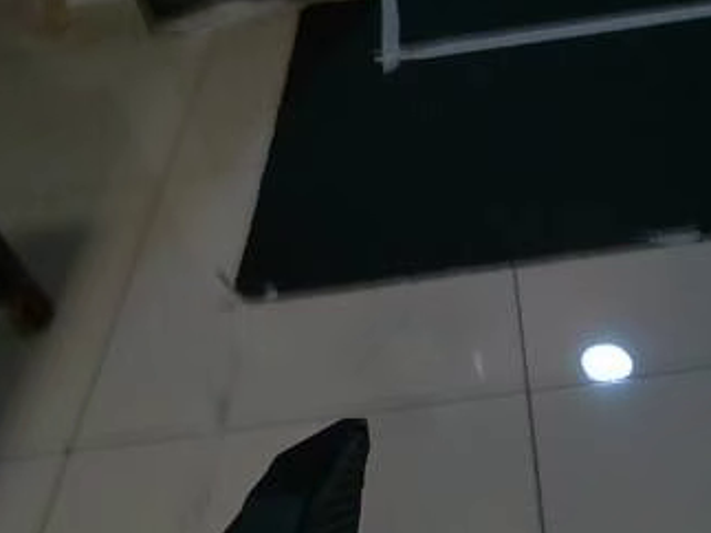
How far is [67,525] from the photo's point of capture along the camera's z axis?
1.028 metres

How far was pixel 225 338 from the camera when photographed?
1.200 m

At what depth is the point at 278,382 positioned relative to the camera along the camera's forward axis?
1.112 metres

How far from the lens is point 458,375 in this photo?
3.423 ft

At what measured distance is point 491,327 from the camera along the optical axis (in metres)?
1.088

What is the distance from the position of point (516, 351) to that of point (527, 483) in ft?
0.610

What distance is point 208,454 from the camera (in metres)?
1.052

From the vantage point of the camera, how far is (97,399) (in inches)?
46.10

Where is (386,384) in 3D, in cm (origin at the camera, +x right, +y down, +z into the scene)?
(3.8, 14.0, 106.4)

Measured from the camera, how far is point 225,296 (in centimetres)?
126.4

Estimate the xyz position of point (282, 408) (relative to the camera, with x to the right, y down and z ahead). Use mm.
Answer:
(-83, 169, 1077)

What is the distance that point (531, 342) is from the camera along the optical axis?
1051 mm

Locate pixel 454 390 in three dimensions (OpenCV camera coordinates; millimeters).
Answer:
(115, 144, 1027)
